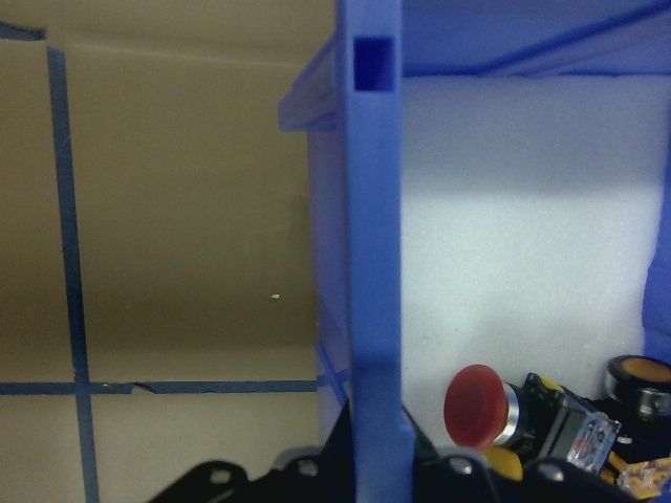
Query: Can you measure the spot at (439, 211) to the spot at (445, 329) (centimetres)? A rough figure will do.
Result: 6 cm.
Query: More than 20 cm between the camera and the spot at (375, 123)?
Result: No.
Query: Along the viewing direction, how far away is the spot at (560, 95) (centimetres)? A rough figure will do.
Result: 24 cm.
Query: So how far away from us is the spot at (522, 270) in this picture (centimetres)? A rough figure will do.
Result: 26 cm.
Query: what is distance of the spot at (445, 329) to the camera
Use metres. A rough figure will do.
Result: 0.26 m.
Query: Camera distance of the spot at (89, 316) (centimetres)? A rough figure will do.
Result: 34 cm.
